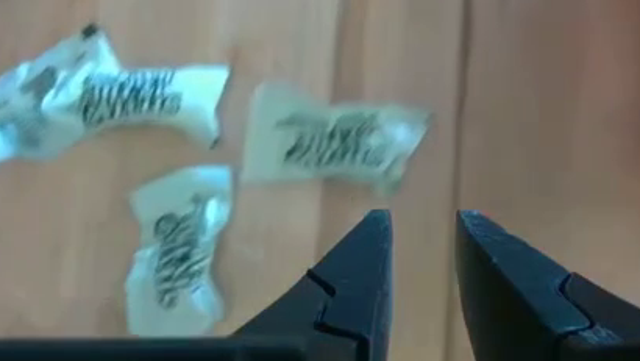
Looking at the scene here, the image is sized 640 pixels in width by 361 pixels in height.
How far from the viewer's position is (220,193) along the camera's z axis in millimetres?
175

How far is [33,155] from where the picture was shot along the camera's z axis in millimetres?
187

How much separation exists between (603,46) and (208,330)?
162 millimetres

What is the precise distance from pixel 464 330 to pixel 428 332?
1.1cm

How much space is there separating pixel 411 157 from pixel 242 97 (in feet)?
0.20

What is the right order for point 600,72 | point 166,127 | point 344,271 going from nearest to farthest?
point 344,271, point 600,72, point 166,127

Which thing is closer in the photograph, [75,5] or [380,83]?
[380,83]

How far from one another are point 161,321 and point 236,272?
26 mm

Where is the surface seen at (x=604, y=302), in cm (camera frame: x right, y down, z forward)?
(3.8, 1.6, 6.5)

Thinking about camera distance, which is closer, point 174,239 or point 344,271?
point 344,271

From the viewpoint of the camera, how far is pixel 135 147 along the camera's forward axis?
18.3 cm

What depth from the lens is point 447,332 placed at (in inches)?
6.36

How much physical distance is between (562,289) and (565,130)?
107mm

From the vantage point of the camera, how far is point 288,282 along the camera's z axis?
6.76 inches

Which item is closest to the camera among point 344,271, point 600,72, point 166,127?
point 344,271

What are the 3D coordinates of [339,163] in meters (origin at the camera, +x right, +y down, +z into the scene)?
(0.007, -0.006, 0.167)

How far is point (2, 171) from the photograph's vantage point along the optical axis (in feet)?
0.63

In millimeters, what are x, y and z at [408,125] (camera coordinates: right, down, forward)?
(29, -18, 164)

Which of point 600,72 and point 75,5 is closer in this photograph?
point 600,72

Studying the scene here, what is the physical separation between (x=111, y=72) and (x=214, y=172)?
0.05 metres

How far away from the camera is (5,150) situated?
182 mm

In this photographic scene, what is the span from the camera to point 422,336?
0.16 metres

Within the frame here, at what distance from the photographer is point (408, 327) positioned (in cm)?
16.4
